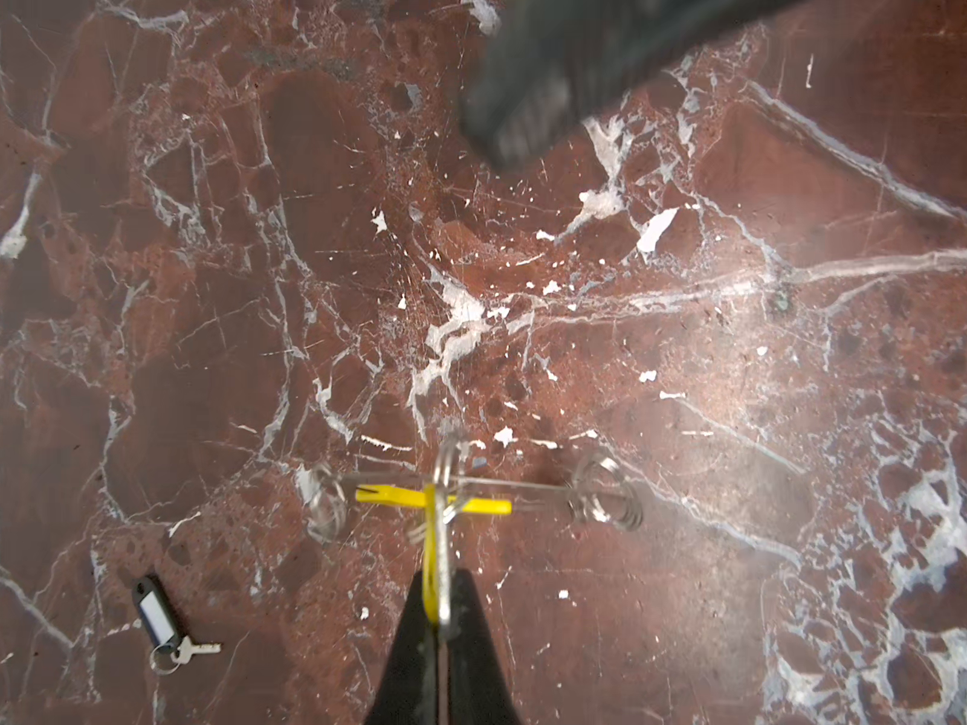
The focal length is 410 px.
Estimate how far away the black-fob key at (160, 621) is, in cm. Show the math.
True span ~ 4.8 cm
Endpoints: (140, 579), (174, 650)
Apparent span = sqrt((174 - 140)**2 + (650 - 579)**2) = 79 px
Distance from the camera = focal length * true span / apparent span = 410 * 4.8 / 79 = 24.9 cm
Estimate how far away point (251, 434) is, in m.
0.260
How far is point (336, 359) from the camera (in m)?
0.252
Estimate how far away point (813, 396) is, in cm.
20.2
